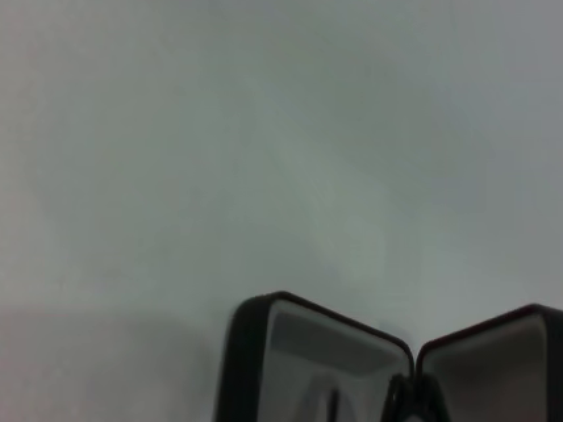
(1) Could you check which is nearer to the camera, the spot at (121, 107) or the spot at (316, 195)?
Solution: the spot at (121, 107)
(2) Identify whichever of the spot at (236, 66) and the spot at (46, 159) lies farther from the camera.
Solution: the spot at (236, 66)
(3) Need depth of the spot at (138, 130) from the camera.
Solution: 217 millimeters
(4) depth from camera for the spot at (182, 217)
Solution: 222 millimeters
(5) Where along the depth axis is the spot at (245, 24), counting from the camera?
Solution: 254 millimeters
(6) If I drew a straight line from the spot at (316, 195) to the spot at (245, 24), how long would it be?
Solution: 59 millimeters
